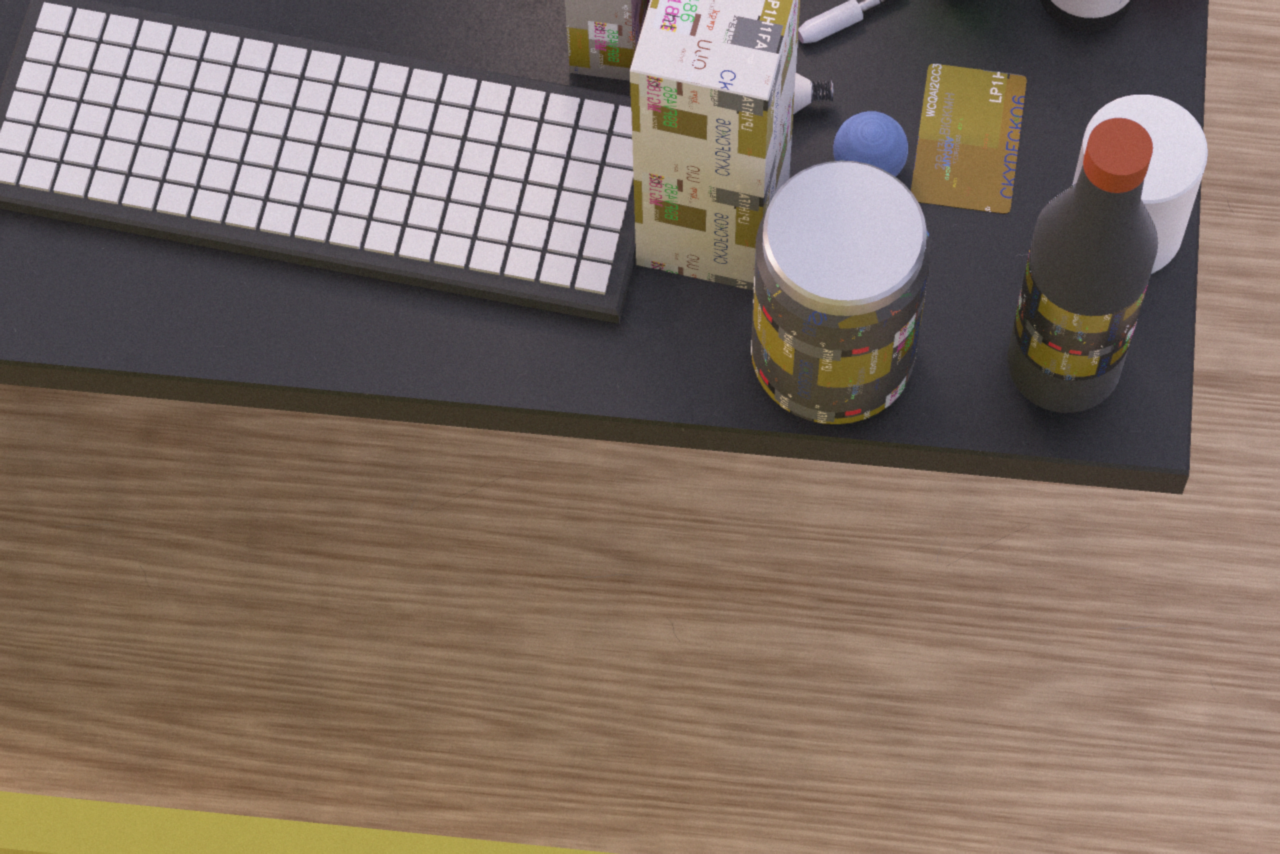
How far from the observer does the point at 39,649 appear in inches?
91.50

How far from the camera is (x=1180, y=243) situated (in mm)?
1655

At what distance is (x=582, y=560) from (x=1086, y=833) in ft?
1.39

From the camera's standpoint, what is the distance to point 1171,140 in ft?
5.22

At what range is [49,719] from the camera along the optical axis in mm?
2302

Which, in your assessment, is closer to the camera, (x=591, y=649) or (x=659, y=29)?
(x=659, y=29)

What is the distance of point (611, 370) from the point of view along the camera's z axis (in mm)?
1638

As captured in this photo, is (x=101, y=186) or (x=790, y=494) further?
(x=790, y=494)

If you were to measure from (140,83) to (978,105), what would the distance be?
455 mm

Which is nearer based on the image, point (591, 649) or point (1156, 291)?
point (1156, 291)

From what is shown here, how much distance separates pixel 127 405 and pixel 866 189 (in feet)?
3.35

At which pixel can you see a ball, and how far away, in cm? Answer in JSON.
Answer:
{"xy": [872, 142], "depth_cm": 164.7}

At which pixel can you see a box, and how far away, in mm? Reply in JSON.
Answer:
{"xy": [710, 131], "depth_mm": 1510}

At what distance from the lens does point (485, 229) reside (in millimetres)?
1654

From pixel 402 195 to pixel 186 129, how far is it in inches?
4.90

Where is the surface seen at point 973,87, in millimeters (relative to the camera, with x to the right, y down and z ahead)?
(182, -185, 1703)

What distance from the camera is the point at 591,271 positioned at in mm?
1643

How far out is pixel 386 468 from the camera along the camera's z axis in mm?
2379

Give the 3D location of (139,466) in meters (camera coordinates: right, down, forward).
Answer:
(-0.382, 0.030, 2.383)
